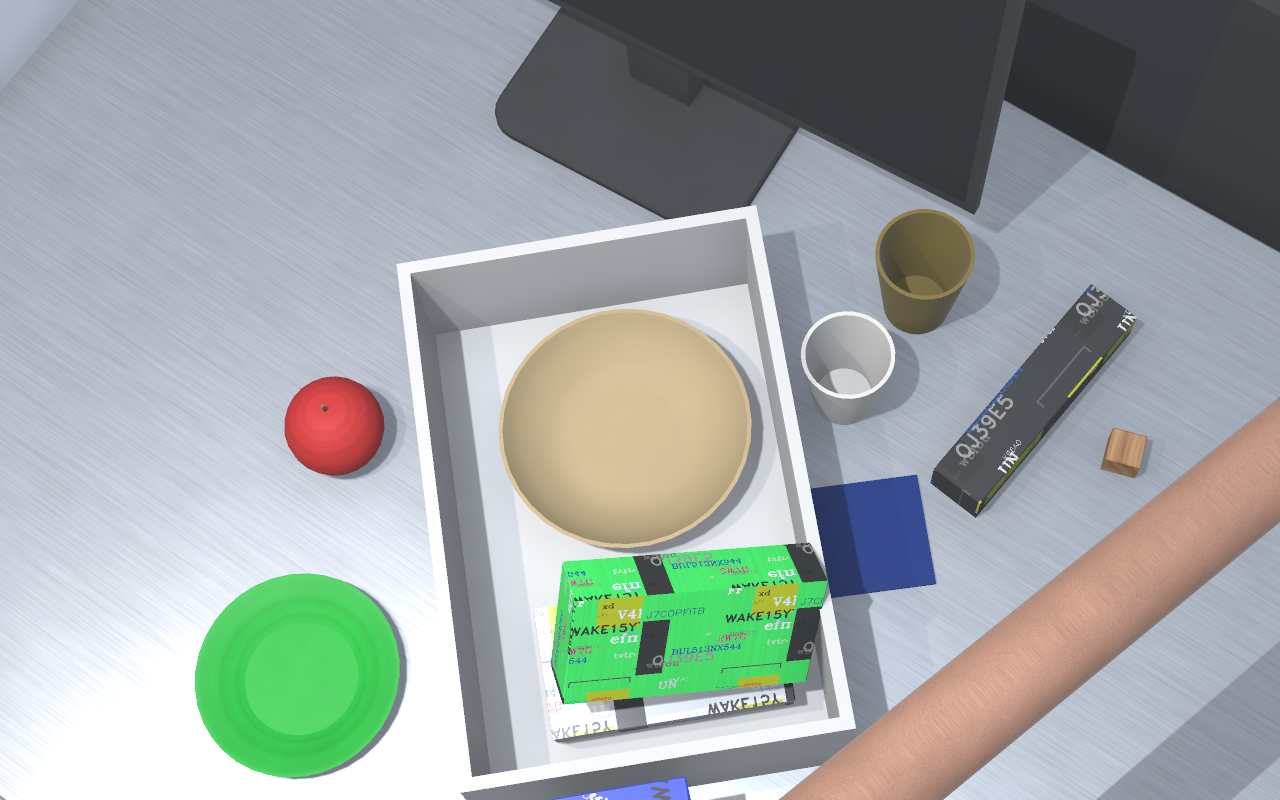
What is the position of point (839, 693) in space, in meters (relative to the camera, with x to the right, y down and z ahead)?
(0.130, 0.191, 1.319)

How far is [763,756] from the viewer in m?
1.35

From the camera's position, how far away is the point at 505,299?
1.51 meters

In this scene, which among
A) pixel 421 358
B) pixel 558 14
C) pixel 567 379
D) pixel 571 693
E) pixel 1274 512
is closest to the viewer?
pixel 1274 512

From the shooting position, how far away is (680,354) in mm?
1512

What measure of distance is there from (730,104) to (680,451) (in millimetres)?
290

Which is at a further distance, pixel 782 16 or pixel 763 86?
pixel 763 86

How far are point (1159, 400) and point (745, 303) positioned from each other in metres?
0.32

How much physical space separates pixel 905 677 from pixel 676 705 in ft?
0.56

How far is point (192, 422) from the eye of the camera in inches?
60.66

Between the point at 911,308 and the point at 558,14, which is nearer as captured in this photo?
the point at 911,308

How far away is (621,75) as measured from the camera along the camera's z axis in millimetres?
1610

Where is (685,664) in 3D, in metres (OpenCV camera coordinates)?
(0.030, 0.175, 1.339)

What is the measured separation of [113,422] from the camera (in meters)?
1.54

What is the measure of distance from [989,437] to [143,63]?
0.75 meters

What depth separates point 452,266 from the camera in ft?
4.73

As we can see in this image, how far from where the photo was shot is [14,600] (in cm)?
150.0
